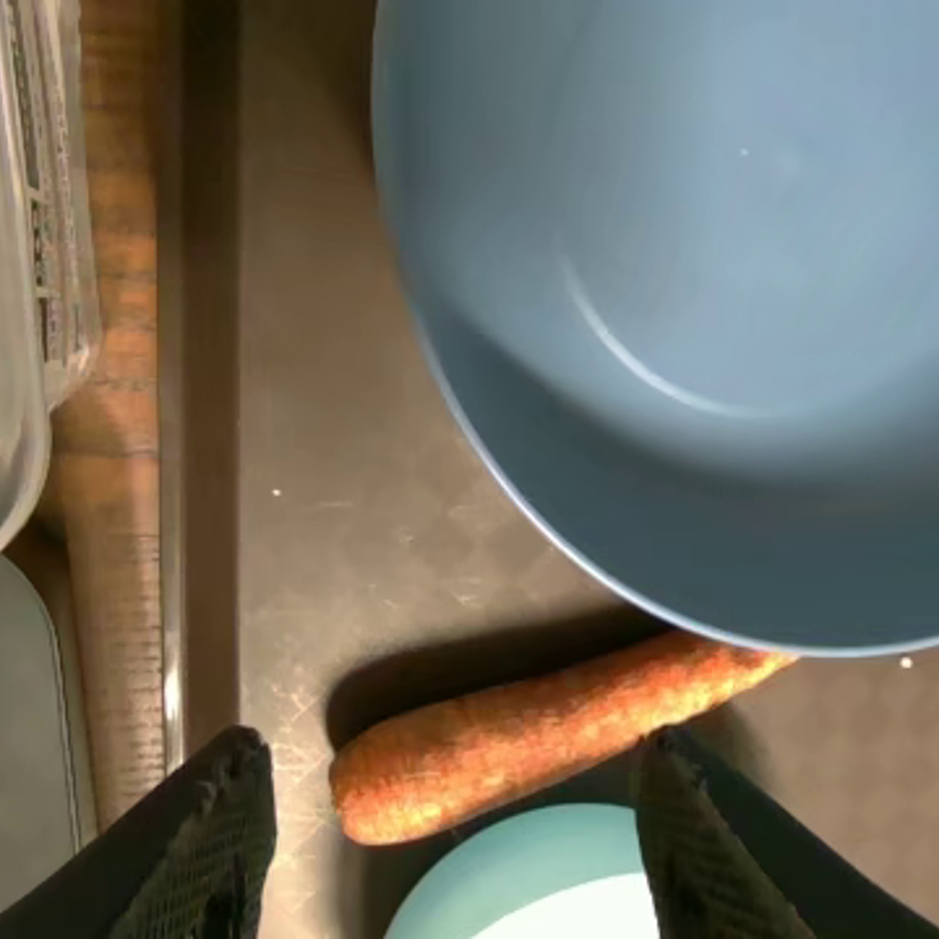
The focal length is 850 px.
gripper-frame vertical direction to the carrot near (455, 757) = down
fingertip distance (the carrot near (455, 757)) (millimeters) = 93
